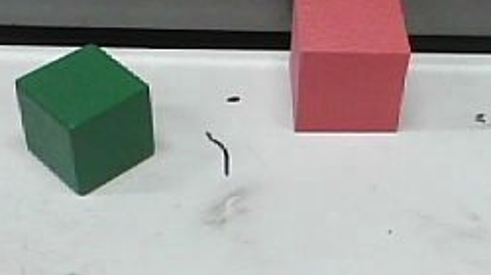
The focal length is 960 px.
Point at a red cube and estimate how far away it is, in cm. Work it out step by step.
Pixel: (350, 44)
Endpoints: (291, 57), (409, 57)
Apparent span = 409 - 291 = 118 px
True span ≈ 6.3 cm
Distance from the camera = focal length · true span / apparent span = 960 · 6.3 / 118 = 51.3 cm
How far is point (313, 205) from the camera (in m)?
0.51
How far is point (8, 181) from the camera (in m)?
0.50
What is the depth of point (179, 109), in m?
0.55
